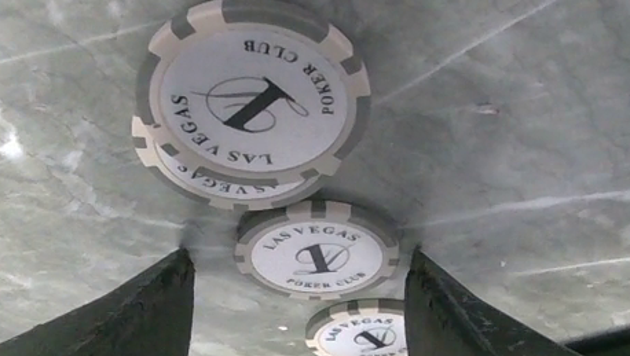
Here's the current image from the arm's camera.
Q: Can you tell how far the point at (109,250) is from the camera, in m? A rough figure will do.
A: Roughly 0.15 m.
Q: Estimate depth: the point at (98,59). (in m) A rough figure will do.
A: About 0.10 m from the camera.
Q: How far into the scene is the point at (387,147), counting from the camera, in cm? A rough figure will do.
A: Looks like 12 cm.
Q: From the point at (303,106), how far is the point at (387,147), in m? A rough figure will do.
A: About 0.02 m apart.
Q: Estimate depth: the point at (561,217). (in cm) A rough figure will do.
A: It's about 14 cm away.
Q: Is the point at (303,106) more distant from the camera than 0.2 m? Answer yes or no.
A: No
